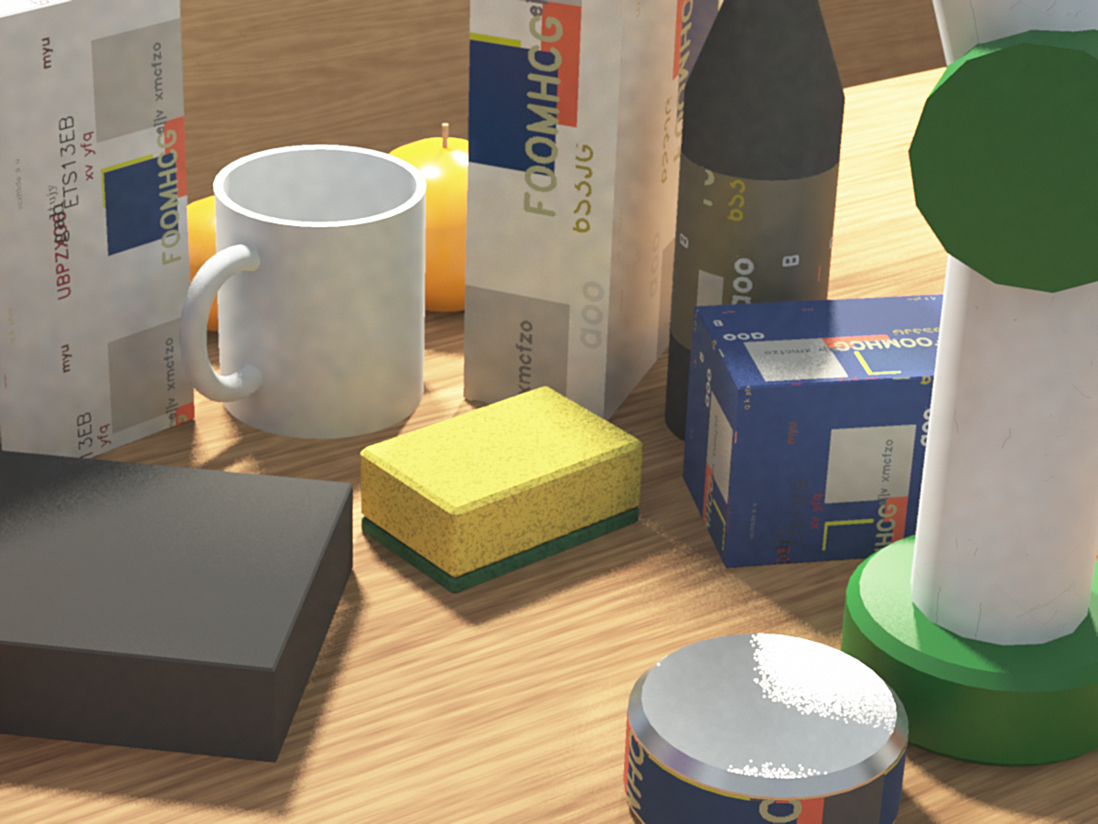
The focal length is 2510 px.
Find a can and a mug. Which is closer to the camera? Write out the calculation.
Can: pixel (763, 736), depth ≈ 74.3 cm
Mug: pixel (313, 293), depth ≈ 94.4 cm
Comparison: 74.3 < 94.4
Answer: can
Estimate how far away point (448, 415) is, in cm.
99.4
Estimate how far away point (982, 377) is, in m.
0.757
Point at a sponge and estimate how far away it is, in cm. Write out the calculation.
Pixel: (500, 488)
Endpoints: (368, 535), (640, 441)
Size in pixels = √((640 − 368)² + (535 − 441)²) = 288 px
True size ≈ 10.3 cm
Depth = focal length × true size ÷ size in pixels = 2510 × 10.3 ÷ 288 = 89.8 cm
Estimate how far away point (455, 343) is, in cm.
105.1
